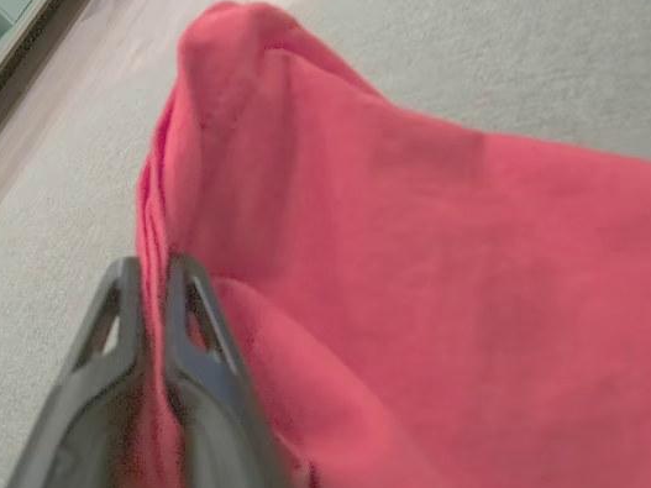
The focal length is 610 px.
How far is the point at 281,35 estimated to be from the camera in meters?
0.140

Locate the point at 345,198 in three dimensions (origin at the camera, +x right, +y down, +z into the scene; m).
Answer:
(0.004, -0.010, 0.144)

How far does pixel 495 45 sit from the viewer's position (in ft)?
0.887

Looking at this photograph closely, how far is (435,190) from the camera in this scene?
0.498 feet

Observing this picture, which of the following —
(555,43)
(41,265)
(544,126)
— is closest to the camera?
(544,126)

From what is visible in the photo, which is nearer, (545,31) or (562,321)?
(562,321)

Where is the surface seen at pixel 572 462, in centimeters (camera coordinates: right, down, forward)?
(4.8, 4.4, 14.1)

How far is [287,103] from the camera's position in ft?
0.461

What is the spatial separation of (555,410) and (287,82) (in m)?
0.089

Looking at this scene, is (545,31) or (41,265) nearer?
(545,31)

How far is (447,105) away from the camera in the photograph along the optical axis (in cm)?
26.1

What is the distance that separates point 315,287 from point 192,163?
41 millimetres

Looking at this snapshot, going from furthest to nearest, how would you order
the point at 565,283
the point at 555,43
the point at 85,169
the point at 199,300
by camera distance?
the point at 85,169 → the point at 555,43 → the point at 565,283 → the point at 199,300

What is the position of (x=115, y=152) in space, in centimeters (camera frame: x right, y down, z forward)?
(-14.7, -6.6, 41.4)

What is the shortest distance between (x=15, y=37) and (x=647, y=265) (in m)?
2.147

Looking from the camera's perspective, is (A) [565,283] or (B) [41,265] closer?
(A) [565,283]

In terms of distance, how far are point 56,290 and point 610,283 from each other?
292 millimetres

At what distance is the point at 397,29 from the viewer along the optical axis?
320 mm

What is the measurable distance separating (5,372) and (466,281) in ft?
0.940

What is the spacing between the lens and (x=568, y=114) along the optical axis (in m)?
0.228

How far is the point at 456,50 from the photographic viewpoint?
11.12 inches

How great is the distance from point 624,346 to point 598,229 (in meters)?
0.026

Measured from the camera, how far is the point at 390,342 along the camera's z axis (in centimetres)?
14.0
